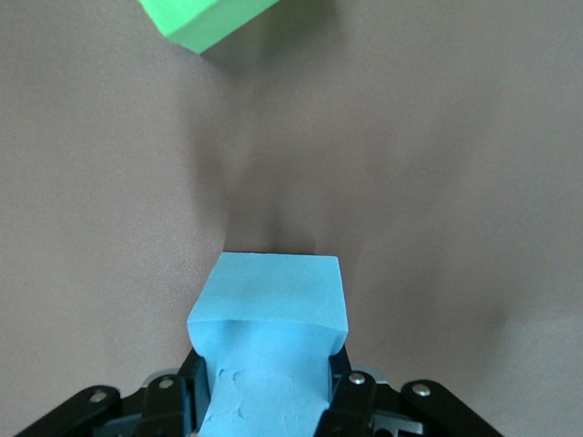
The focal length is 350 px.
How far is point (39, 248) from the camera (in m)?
0.173
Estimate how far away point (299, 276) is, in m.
0.153
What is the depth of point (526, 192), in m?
0.180
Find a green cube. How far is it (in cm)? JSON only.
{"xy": [195, 25], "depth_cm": 10.0}
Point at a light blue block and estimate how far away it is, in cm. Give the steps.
Location: (268, 322)
Edges: (193, 344), (342, 344)
Span in pixels = 342 - 193 = 149 px
Actual span ≈ 5.3 cm
Distance = focal length * actual span / span in pixels = 350 * 5.3 / 149 = 12.4 cm
